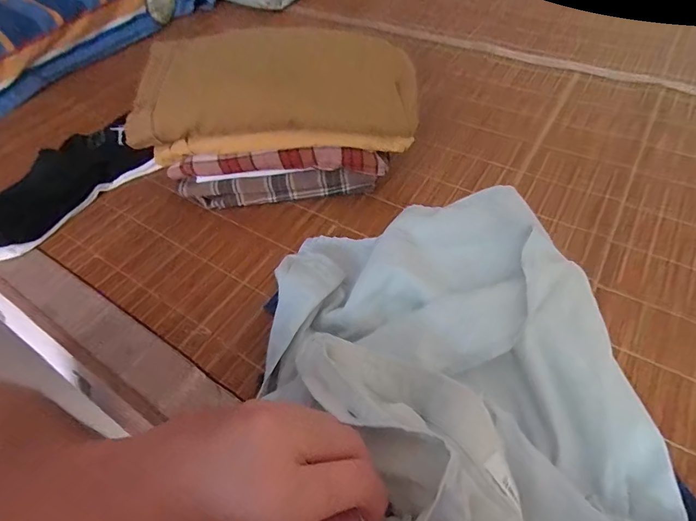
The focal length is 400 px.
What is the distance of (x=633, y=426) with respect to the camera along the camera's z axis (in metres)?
0.299

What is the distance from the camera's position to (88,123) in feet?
2.392

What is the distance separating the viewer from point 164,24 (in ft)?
2.826

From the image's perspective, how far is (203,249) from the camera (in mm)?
468

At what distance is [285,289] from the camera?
0.360 m

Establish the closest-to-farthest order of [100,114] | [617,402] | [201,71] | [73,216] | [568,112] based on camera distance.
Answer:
1. [617,402]
2. [201,71]
3. [73,216]
4. [568,112]
5. [100,114]

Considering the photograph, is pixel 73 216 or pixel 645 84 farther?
pixel 645 84

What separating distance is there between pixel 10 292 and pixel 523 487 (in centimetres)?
54.2

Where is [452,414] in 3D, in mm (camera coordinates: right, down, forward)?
(72, 107, 280)

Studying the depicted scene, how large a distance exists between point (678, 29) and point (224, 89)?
2.475 ft

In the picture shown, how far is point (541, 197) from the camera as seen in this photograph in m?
0.482

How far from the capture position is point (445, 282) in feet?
1.251

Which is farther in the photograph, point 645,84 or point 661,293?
point 645,84

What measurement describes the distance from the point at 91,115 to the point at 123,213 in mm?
339

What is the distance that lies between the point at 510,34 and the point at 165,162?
0.637 meters

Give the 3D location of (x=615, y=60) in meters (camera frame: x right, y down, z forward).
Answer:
(0.435, -0.325, 0.655)

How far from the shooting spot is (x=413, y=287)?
374mm

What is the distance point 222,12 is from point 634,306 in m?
0.972

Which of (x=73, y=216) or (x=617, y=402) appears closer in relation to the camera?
(x=617, y=402)

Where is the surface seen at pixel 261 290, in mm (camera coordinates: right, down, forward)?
(-93, 32, 432)

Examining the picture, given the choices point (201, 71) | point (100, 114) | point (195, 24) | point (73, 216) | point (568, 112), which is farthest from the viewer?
point (195, 24)

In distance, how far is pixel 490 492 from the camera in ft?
0.753
